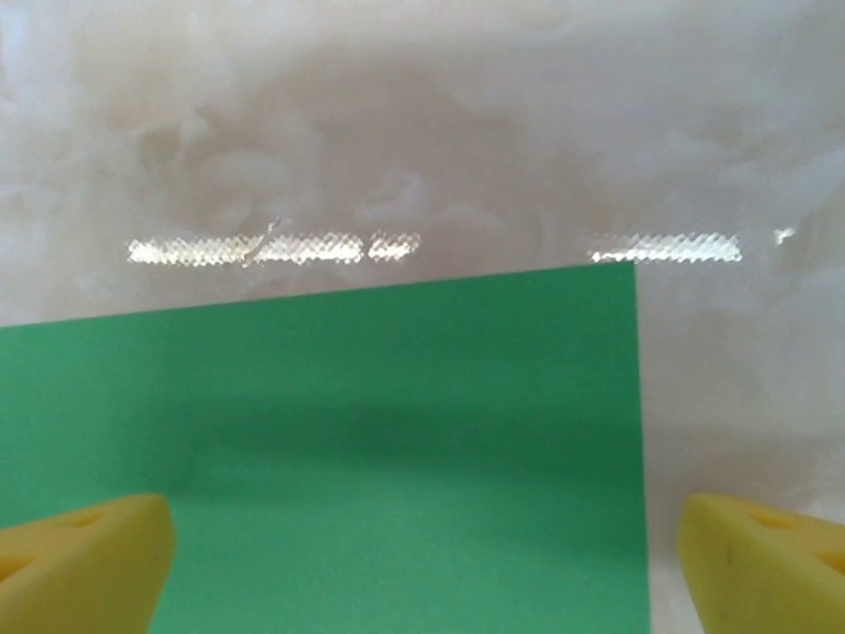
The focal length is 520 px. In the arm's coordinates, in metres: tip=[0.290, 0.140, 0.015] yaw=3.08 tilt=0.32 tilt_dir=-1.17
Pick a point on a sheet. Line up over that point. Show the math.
Sheet: pixel (370, 423)
Spot straight below the gripper: (431, 497)
Offset right in the picture ≈ -0.012 m
Offset up in the picture ≈ 0.015 m
Picture right, in the arm's axes = (cos(yaw), sin(yaw)) = (cos(3.08), sin(3.08)) = (-0.998, 0.062)
Picture up, in the arm's axes = (-sin(yaw), cos(yaw)) = (-0.062, -0.998)
Move = offset right * picture right + offset up * picture up = -0.012 * (-0.998, 0.062) + 0.015 * (-0.062, -0.998) = (0.011, -0.016) m
New position = tip + move = (0.290, 0.140) + (0.011, -0.016) = (0.301, 0.124) m
Length of the move = sqrt(0.011^2 + (-0.016)^2) = 0.019 m
Lined up before moving (within 0.02 m)? 0.019 < 0.02, so yes
